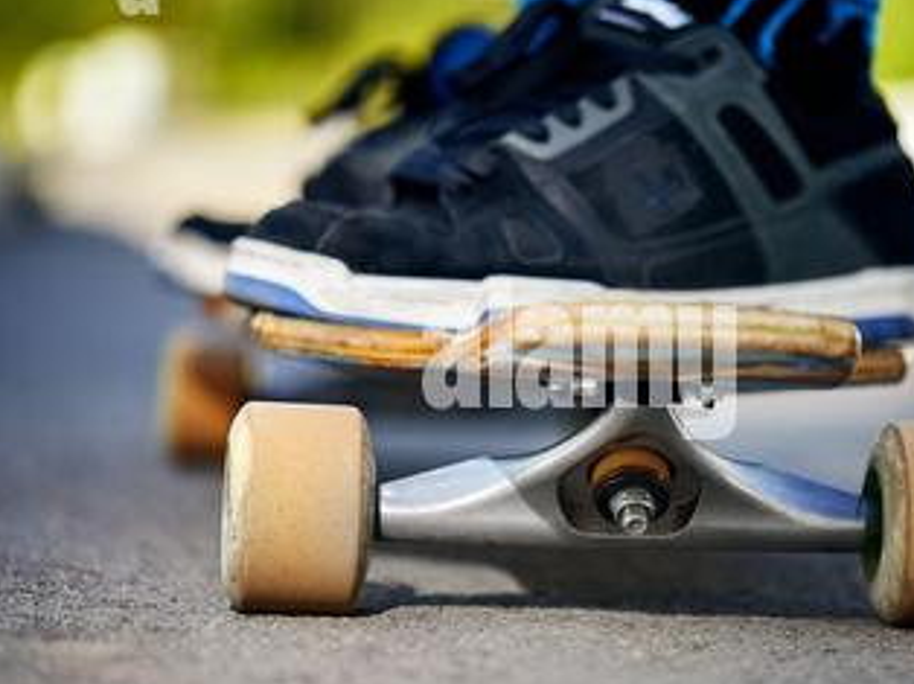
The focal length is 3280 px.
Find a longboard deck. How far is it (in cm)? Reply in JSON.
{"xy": [606, 347], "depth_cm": 113.0}
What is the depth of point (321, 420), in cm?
114.3
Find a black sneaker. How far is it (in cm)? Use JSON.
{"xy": [630, 199], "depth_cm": 122.8}
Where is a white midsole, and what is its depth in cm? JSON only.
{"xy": [513, 292], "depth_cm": 119.5}
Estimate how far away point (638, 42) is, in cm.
127.6
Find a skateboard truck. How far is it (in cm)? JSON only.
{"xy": [618, 484], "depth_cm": 117.0}
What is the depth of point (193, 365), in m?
1.64
